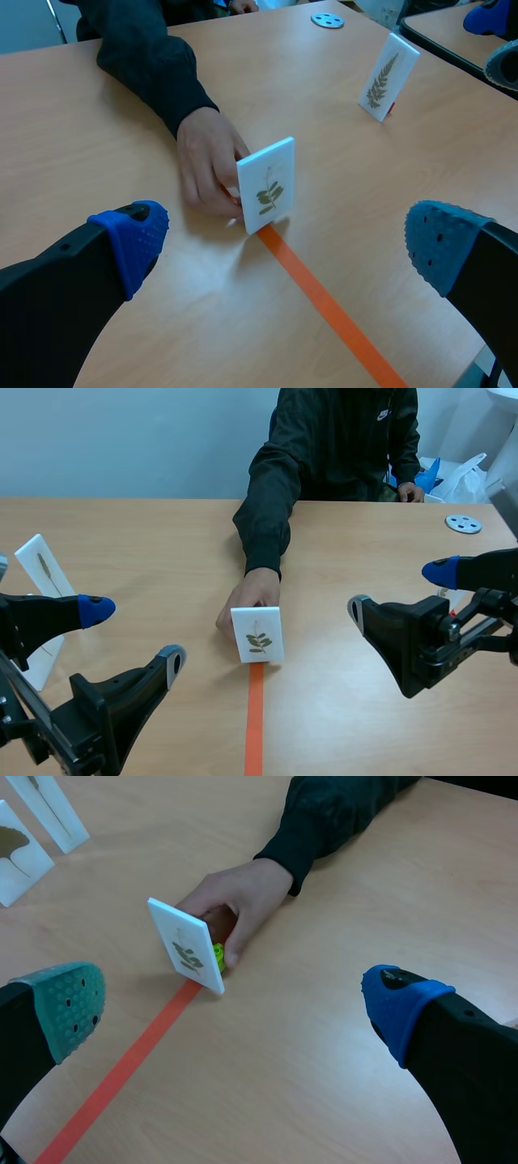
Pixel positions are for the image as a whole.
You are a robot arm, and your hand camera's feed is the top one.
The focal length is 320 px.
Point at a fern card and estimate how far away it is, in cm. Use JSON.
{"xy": [387, 77], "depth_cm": 43.6}
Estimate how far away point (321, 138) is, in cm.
43.4
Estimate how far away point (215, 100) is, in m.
0.455
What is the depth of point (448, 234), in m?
0.091
